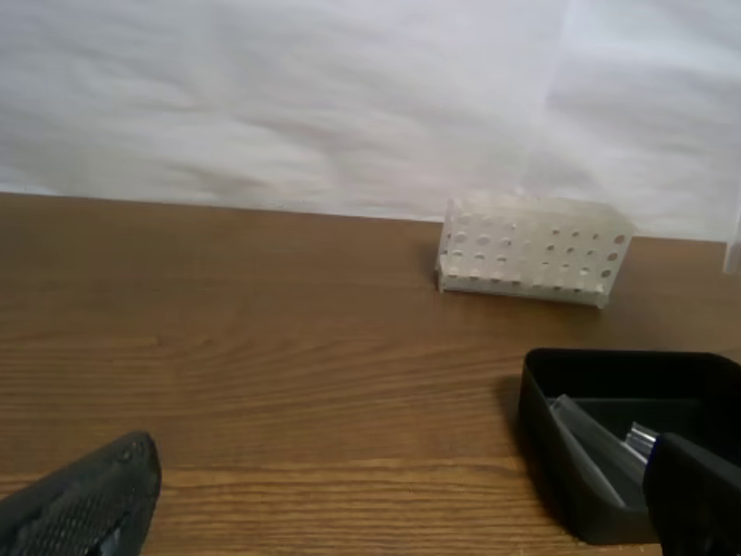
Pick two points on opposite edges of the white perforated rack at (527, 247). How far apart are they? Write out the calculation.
Physical span ≈ 19.0 cm
Opposite edges: (442, 239), (622, 257)
Span in the image = √((622 − 442)² + (257 − 239)²) = 181 px
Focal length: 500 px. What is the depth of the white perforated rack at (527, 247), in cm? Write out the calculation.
Depth = focal length × physical span / span in the image = 500 × 19.0 / 181 = 52.5 cm
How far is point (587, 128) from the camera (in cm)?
62.6
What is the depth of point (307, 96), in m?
0.56
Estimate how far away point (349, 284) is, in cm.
50.0
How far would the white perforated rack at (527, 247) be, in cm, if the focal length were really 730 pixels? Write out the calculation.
Depth = focal length × physical span / span in the image = 730 × 19.0 / 181 = 76.6 cm
